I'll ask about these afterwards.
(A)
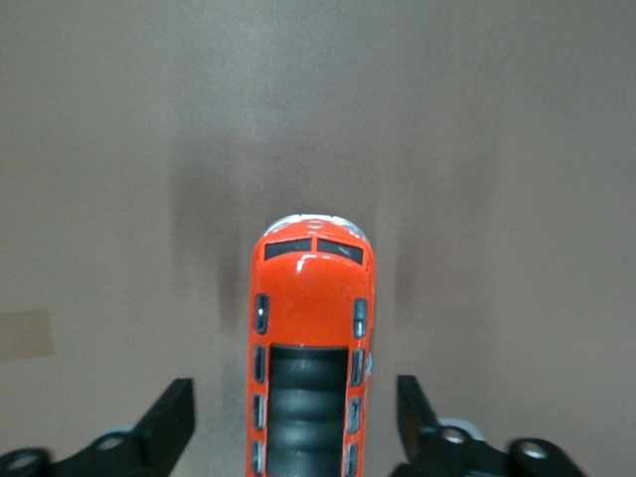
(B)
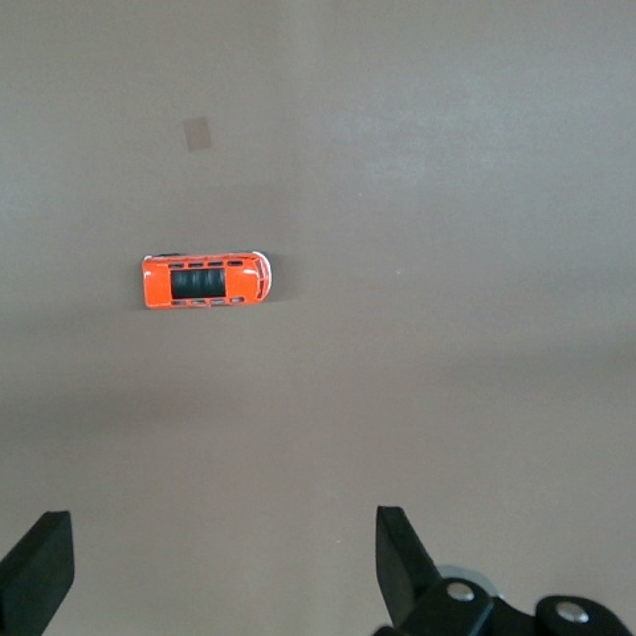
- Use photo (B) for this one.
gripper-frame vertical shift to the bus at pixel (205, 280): 3 inches up.
